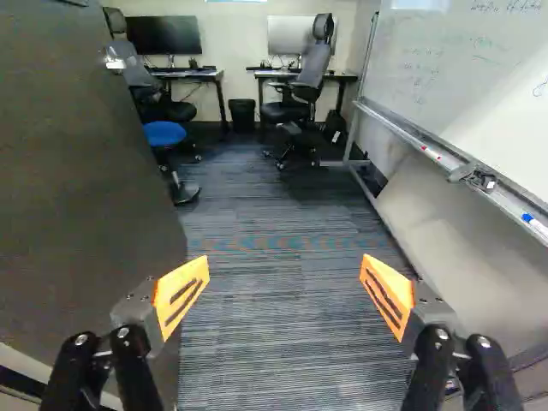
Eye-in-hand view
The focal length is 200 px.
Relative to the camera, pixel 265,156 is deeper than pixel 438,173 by 1.26 meters.
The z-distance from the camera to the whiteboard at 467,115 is 0.81 meters.
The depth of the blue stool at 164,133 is 1.37 meters.
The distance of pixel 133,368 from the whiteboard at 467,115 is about 1.19 meters.
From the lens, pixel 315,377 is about 0.85 meters away.
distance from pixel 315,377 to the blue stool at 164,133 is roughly 1.62 meters
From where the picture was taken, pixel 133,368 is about 0.09 meters away.
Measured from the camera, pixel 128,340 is 0.10 meters away.
